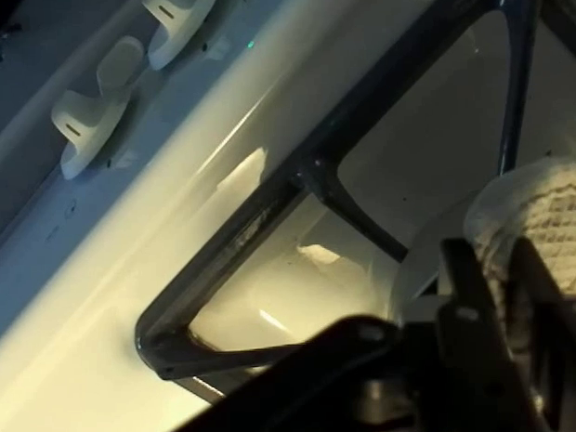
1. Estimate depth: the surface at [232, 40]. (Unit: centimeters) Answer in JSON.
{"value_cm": 29.6}
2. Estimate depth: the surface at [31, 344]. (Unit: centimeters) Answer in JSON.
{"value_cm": 33.7}
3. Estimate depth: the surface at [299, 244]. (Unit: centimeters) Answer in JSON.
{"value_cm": 35.5}
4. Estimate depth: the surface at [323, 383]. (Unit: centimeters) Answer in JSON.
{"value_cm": 10.6}
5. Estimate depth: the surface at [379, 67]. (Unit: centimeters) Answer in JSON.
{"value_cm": 28.4}
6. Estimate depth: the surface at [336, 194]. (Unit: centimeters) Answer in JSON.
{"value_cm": 29.7}
